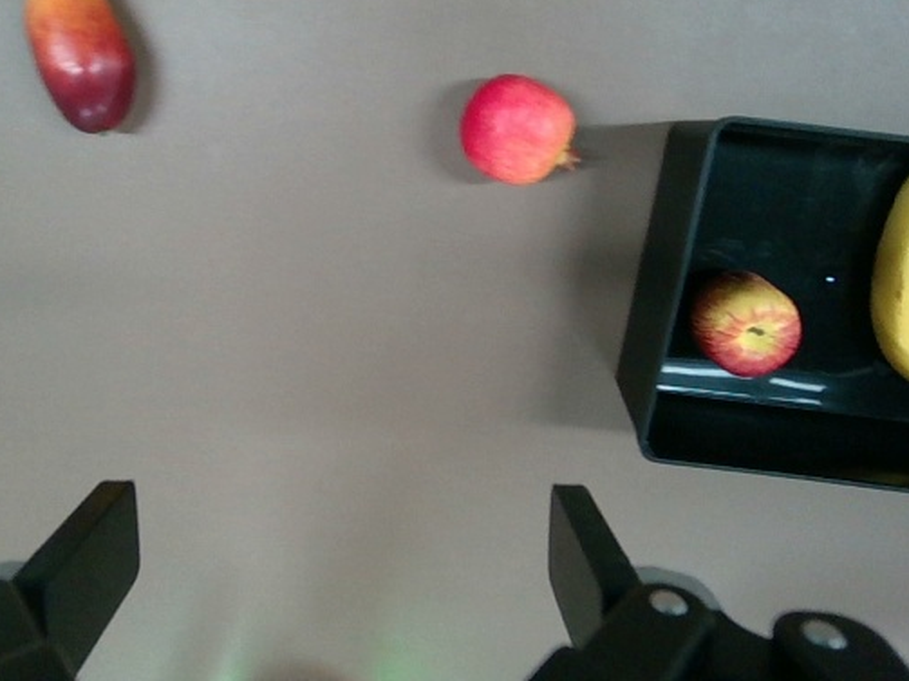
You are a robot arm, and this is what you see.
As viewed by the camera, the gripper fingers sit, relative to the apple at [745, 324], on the left.
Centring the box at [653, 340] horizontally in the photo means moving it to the left.
